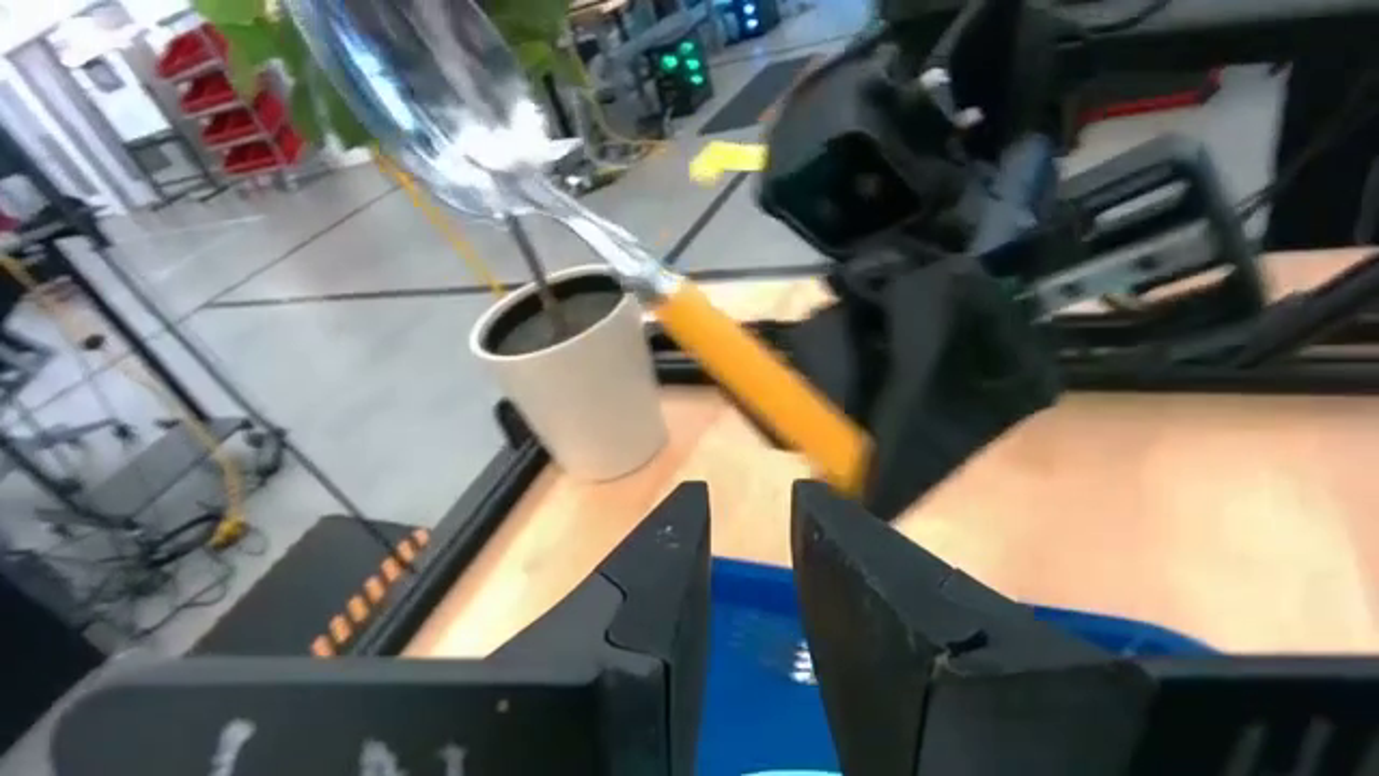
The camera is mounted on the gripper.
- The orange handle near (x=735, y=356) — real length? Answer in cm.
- Along its longest axis, the orange handle near (x=735, y=356) measures 7.2 cm.
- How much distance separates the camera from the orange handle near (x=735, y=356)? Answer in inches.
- Along the camera's viewing axis, the orange handle near (x=735, y=356) is 7.1 in out.
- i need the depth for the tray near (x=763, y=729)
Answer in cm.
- From the viewpoint of this photo, the tray near (x=763, y=729) is 36.0 cm away.
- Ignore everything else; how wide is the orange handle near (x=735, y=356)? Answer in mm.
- To fit around the orange handle near (x=735, y=356), the fingers should spread 15 mm.
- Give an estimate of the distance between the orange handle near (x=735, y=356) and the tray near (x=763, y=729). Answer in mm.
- In the real scene, the orange handle near (x=735, y=356) and the tray near (x=763, y=729) are separated by 259 mm, point to point.
